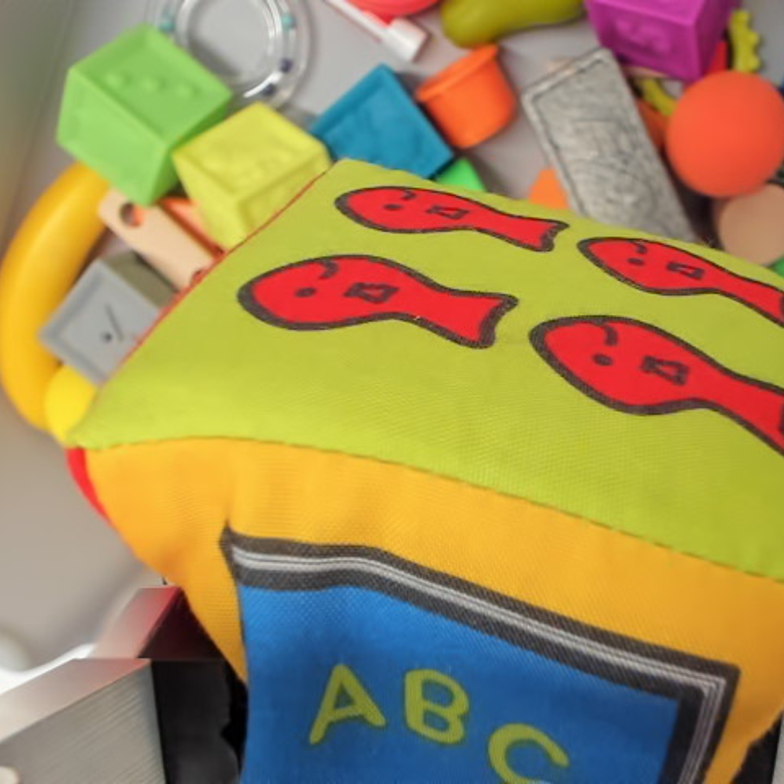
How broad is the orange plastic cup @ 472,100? 4 cm
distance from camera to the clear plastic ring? 44 cm
